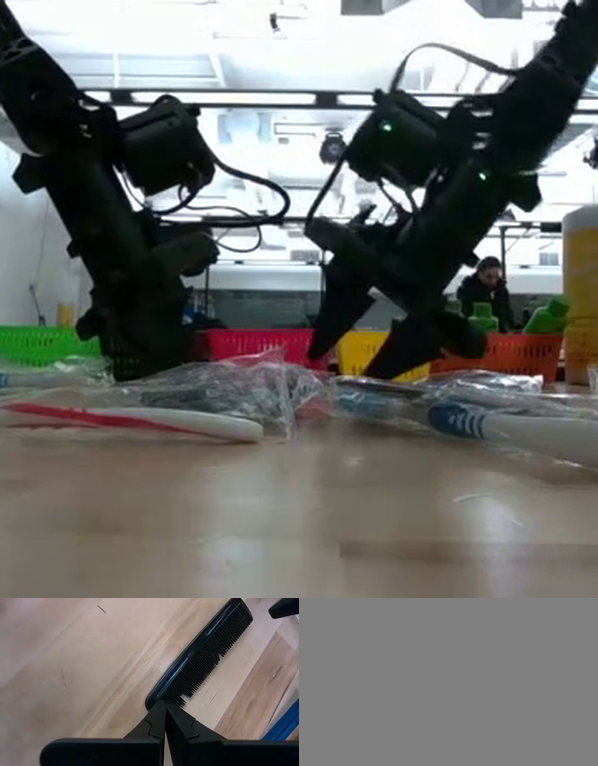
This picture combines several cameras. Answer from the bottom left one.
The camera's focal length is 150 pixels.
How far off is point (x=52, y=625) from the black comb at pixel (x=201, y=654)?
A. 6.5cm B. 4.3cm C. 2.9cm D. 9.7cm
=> D
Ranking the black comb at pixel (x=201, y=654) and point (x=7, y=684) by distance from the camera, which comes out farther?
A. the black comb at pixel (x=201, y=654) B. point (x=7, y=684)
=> A
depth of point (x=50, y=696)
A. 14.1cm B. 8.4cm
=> B
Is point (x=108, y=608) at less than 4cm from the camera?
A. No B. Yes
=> A
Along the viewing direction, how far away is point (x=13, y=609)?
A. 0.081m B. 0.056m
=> A
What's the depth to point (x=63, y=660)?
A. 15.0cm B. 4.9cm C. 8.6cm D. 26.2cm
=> C
